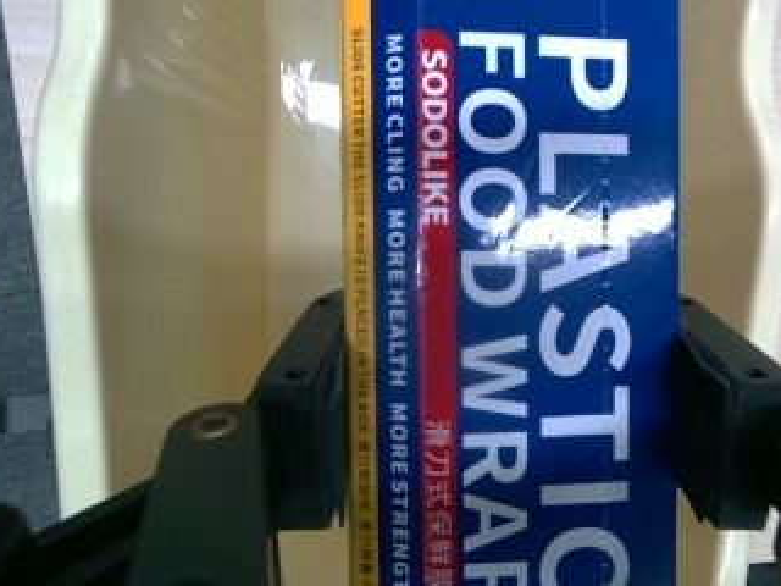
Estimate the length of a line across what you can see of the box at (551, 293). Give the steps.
True span ≈ 5.3 cm
Opposite edges: (347, 293), (677, 293)
Apparent span = 677 - 347 = 330 px
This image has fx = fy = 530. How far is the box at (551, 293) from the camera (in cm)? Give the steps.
Depth = focal length × true span / apparent span = 530 × 5.3 / 330 = 8.5 cm
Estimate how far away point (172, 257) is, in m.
0.15
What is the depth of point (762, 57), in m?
0.14
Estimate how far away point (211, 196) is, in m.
0.18
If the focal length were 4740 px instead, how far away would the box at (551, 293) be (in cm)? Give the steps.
Depth = focal length × true span / apparent span = 4740 × 5.3 / 330 = 76.1 cm
